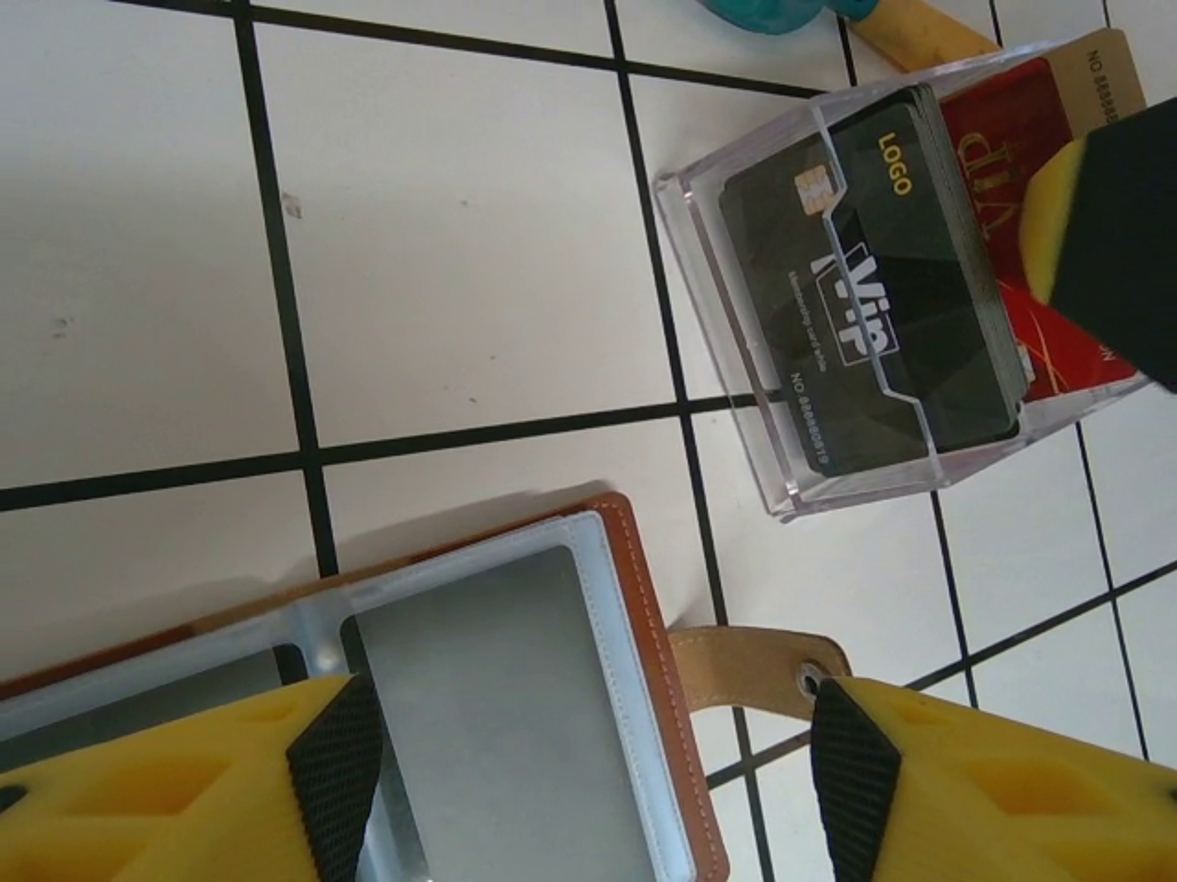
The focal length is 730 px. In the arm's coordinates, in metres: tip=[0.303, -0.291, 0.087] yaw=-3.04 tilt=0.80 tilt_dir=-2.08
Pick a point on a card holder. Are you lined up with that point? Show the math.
Card holder: at (537, 688)
Where the gripper would land if lowered straight down: (434, 656)
Gap right in the picture ≈ 0.023 m
Gap up in the picture ≈ -0.008 m
Picture right, in the arm's axes = (cos(yaw), sin(yaw)) = (cos(-3.04), sin(-3.04)) = (-0.995, -0.101)
Picture up, in the arm's axes = (-sin(yaw), cos(yaw)) = (0.101, -0.995)
Move = gap right × picture right + gap up × picture up = 0.023 × (-0.995, -0.101) + (-0.008) × (0.101, -0.995) = (-0.024, 0.006) m
Target = tip + move = (0.303, -0.291) + (-0.024, 0.006) = (0.279, -0.285) m
Distance to move = √((-0.024)² + 0.006²) = 0.025 m
Lined up (within 0.02 m)? 0.025 ≥ 0.02, so no
